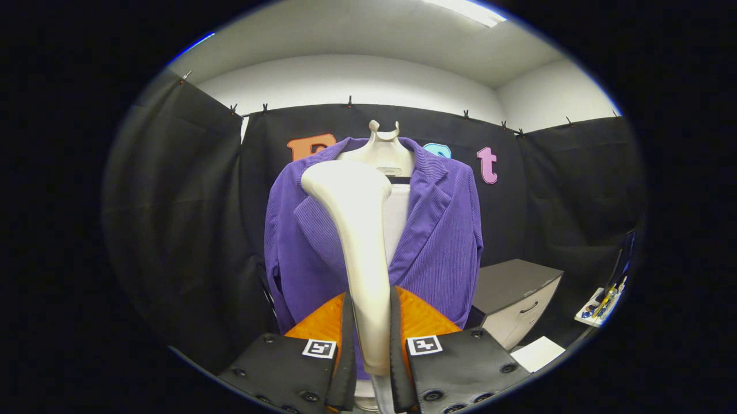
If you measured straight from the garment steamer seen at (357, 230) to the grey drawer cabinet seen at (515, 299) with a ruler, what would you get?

They're about 606 mm apart.

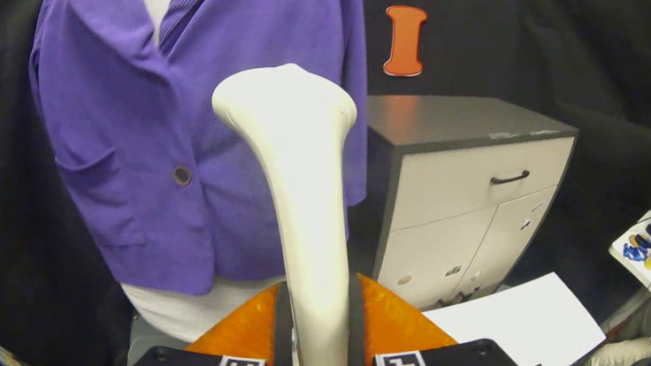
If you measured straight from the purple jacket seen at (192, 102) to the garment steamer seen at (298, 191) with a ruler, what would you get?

They're about 213 mm apart.

